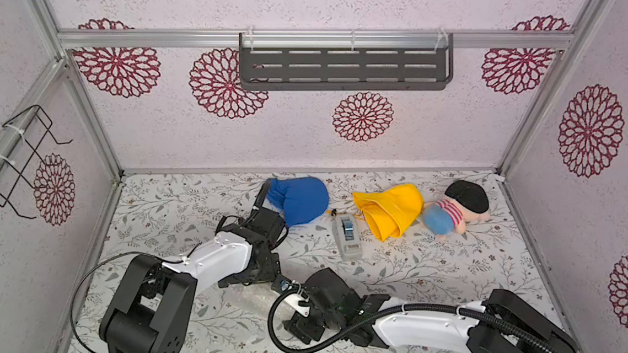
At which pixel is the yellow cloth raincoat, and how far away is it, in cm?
(388, 211), 104.5 cm
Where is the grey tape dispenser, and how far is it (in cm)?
(348, 225), 104.0 cm
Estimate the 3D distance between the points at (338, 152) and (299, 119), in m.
0.171
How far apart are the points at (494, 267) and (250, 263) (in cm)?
66.3
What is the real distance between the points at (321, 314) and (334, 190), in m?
0.504
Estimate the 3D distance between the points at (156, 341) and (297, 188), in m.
0.713
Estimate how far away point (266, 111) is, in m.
1.126
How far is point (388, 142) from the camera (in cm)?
122.1
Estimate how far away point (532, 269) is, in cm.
102.6
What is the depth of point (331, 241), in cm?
108.2
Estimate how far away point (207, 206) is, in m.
1.156
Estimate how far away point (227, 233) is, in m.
0.704
